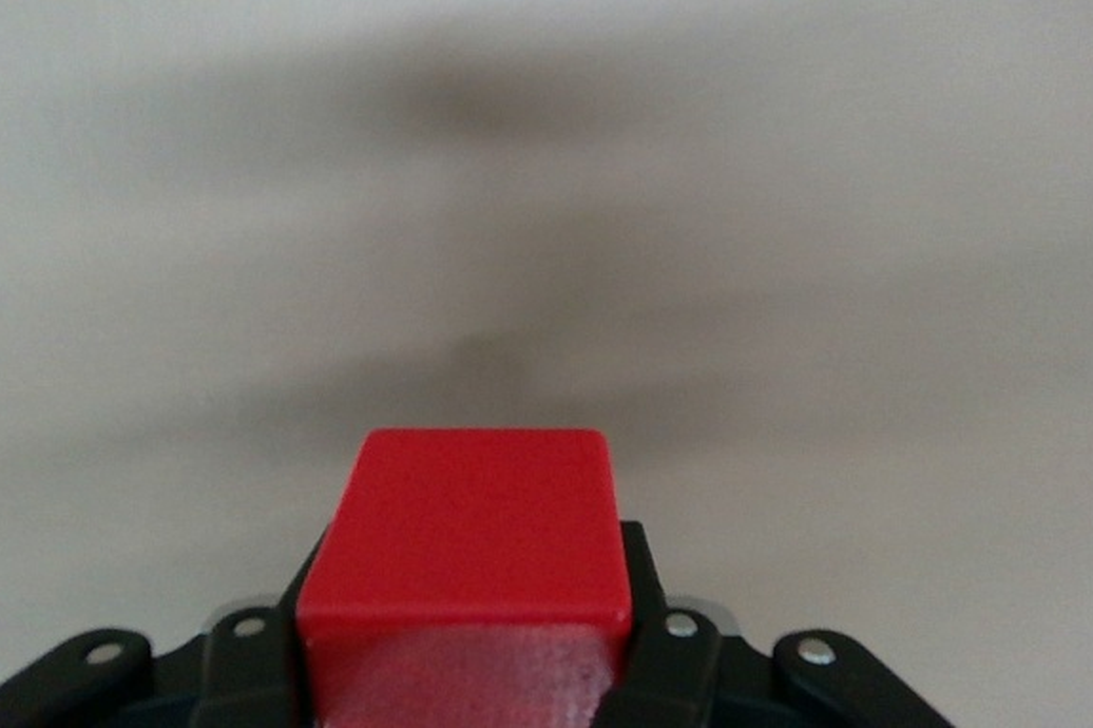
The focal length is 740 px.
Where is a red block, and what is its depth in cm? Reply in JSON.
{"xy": [462, 603], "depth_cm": 10.5}
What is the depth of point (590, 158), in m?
0.190
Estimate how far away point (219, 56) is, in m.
0.177
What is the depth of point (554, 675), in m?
0.107
